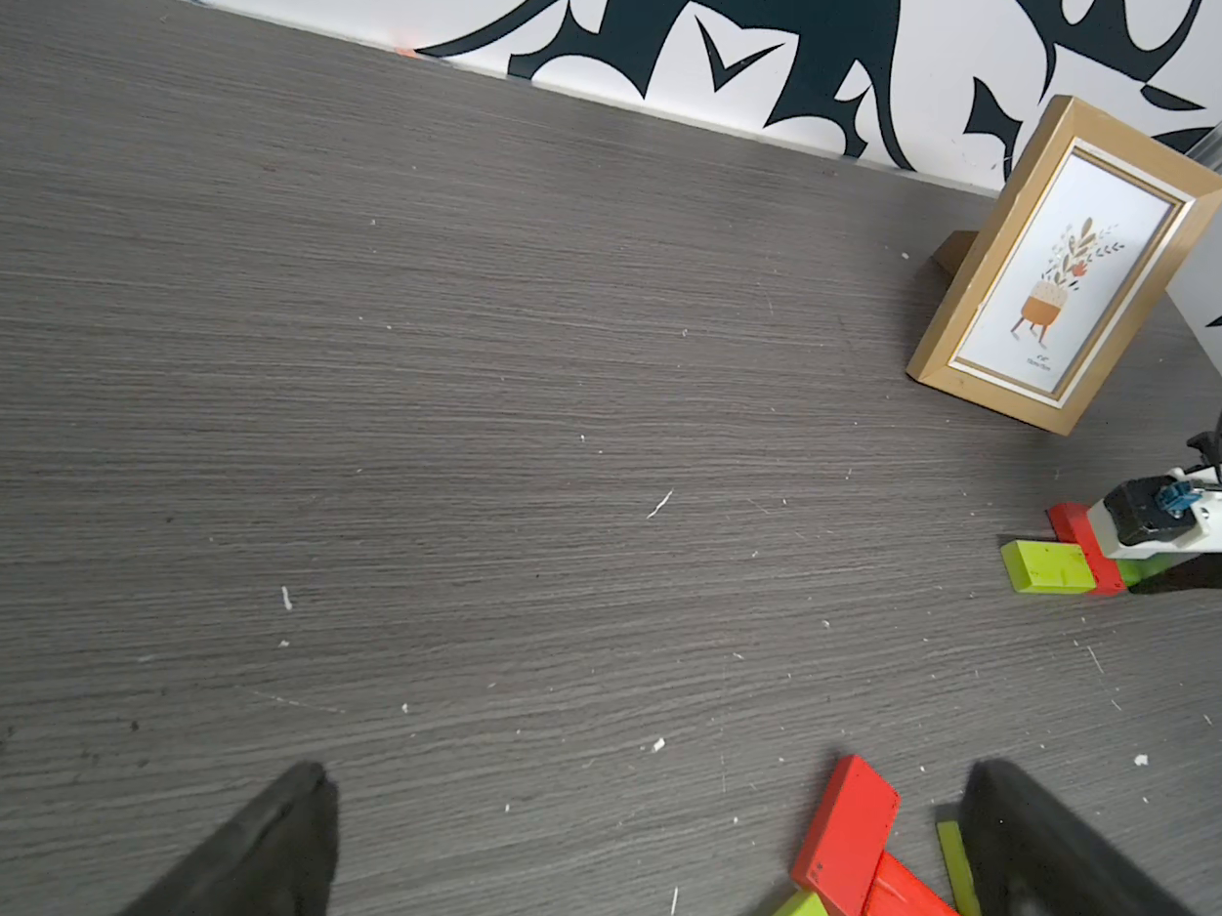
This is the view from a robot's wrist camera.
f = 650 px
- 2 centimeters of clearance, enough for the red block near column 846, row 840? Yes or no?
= no
